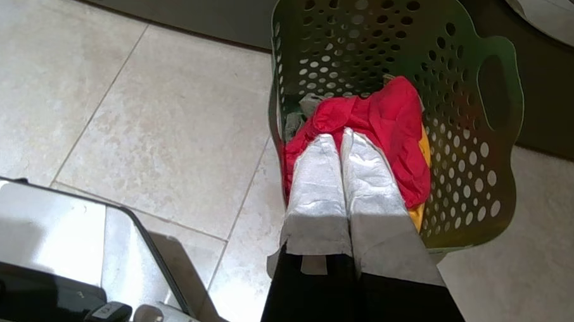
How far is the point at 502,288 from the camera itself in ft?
2.34

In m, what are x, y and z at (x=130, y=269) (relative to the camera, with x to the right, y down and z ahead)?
(-0.171, 0.118, 0.460)

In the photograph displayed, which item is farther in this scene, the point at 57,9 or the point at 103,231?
the point at 57,9

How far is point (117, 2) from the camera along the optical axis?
2.730 feet

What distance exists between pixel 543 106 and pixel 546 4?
240mm

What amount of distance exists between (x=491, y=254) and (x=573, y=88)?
1.026 ft

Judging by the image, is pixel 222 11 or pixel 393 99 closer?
pixel 393 99

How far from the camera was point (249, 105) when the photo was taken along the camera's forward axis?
0.81 metres

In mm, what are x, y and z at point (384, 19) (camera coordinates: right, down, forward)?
(148, -216, 628)

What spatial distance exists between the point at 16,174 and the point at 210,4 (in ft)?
1.49

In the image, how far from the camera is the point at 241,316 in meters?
0.67

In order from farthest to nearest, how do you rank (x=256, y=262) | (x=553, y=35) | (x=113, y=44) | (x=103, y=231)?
(x=113, y=44) > (x=256, y=262) > (x=553, y=35) > (x=103, y=231)

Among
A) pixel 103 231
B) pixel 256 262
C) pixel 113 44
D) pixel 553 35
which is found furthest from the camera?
pixel 113 44

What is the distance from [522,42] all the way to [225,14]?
1.659 feet

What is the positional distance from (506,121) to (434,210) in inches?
7.65

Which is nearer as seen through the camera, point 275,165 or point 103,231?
point 103,231

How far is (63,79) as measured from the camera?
81.3 cm

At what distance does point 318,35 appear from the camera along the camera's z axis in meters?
0.64

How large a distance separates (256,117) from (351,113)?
271 millimetres

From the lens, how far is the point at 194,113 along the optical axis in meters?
0.80

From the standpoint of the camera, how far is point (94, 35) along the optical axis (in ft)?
2.80

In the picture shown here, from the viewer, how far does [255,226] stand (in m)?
0.73

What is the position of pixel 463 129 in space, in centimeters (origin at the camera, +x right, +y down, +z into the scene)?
(24.4, -4.4, 56.5)
